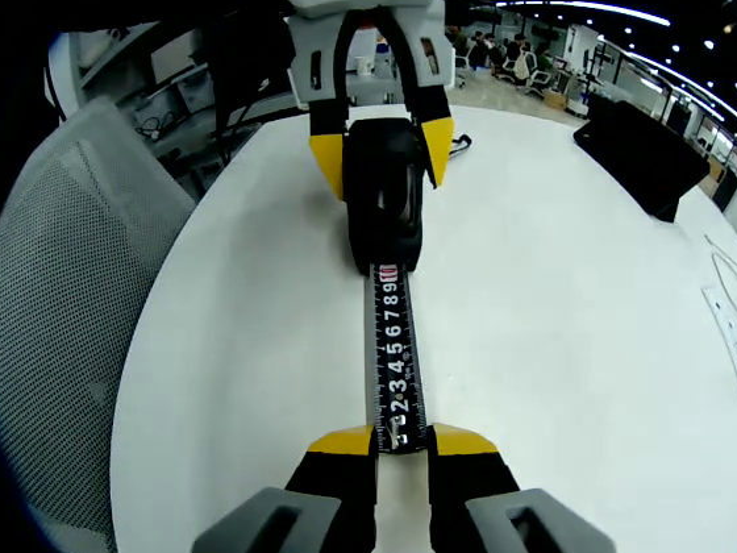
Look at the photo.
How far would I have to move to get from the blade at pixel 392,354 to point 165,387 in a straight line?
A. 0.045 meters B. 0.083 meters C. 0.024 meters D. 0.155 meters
D
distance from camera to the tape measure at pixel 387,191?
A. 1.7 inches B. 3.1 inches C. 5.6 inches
C
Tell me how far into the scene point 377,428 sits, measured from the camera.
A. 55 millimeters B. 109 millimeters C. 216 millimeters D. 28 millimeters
B
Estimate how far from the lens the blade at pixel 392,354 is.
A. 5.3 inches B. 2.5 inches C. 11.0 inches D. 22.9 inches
A
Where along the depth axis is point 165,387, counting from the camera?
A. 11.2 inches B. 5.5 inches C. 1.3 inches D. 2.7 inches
B
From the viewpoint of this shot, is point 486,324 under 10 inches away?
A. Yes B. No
A
